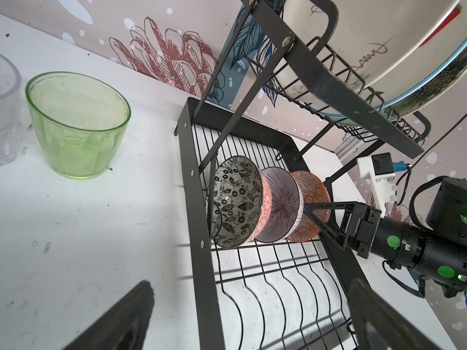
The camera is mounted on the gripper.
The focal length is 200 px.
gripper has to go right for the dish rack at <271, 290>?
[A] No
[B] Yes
B
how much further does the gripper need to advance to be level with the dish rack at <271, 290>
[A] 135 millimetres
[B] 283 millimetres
A
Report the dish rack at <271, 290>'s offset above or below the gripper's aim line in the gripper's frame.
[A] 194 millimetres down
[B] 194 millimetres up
A
